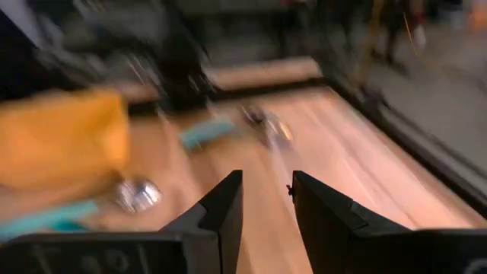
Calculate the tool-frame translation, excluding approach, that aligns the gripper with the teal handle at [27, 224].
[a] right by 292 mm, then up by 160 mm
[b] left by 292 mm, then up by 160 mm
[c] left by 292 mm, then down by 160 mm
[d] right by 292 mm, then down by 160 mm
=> [c] left by 292 mm, then down by 160 mm
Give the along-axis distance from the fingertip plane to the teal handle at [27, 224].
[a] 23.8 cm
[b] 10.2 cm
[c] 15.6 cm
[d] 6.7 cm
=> [c] 15.6 cm
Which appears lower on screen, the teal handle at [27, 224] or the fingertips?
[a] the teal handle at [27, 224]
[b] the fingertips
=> [a] the teal handle at [27, 224]
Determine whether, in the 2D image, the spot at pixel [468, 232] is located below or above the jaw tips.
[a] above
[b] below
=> [b] below
